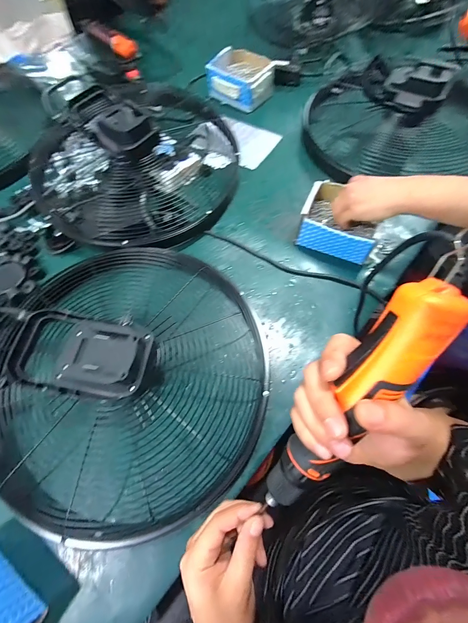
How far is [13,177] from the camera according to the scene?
66.3 cm

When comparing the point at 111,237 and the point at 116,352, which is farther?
the point at 111,237

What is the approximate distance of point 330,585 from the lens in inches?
11.89

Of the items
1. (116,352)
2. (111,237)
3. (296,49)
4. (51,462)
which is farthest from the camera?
(296,49)

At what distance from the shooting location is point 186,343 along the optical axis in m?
0.461

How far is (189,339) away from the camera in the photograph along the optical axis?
464 mm

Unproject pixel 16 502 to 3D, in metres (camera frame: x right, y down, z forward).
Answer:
(-0.292, 0.256, 0.364)

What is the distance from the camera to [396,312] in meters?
0.179

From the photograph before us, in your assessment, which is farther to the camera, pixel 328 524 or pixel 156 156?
pixel 156 156

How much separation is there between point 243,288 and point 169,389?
0.222 meters

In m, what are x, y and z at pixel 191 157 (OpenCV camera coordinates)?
(-0.093, -0.338, 0.595)

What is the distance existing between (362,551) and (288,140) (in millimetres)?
792

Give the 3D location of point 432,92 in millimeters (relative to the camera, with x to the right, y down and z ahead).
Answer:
(412, -454, 563)

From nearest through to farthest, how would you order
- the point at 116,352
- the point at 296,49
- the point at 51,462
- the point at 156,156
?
the point at 116,352 < the point at 51,462 < the point at 156,156 < the point at 296,49

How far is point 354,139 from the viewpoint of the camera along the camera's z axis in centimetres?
66.3

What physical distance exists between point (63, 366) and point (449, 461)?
465 mm

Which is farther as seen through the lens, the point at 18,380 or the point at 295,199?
the point at 295,199

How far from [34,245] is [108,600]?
0.585 m

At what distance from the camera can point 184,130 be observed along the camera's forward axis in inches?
26.66

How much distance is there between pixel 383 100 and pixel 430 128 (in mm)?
115

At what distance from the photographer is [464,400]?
3.069 ft

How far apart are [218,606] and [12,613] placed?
25.1cm

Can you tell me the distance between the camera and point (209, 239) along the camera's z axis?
0.550m
